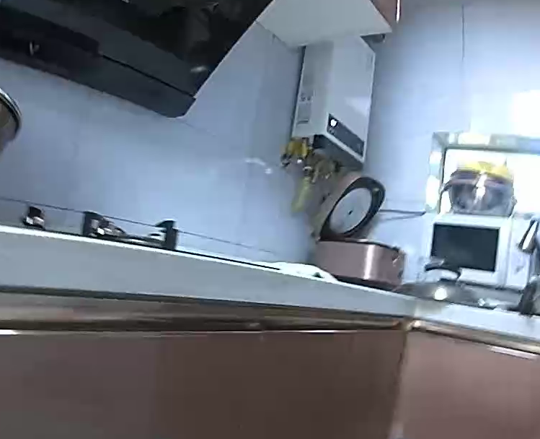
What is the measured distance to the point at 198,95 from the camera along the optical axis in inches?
48.91

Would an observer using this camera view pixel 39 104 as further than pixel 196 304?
Yes

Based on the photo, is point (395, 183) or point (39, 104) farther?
point (395, 183)

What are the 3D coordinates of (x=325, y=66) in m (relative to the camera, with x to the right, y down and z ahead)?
(0.192, -0.566, 1.537)

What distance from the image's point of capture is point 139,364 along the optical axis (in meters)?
0.407

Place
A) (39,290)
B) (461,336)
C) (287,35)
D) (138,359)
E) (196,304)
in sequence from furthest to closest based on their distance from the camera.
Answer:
(287,35)
(461,336)
(196,304)
(138,359)
(39,290)

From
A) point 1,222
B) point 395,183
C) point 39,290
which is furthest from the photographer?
point 395,183

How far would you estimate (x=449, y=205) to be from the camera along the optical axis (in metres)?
1.590

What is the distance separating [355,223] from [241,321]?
1201 mm

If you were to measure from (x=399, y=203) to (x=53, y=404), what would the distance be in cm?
156.5

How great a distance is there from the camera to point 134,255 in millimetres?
395

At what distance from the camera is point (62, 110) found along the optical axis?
90.9 centimetres

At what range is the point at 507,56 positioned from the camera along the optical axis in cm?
157.6

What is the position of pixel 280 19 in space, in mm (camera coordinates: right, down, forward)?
(31, -683, 1386)

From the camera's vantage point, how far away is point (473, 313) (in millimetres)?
944

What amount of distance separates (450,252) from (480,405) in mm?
731

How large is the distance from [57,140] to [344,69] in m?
1.076

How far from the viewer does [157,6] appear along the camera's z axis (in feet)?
2.816

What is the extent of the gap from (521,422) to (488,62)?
1.426 meters

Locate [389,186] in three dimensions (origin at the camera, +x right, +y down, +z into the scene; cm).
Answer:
(47.6, -14.5, 174.5)

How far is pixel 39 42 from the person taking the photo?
2.531 feet

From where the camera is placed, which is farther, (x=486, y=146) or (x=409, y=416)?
(x=486, y=146)

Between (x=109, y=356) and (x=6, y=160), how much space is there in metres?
0.643
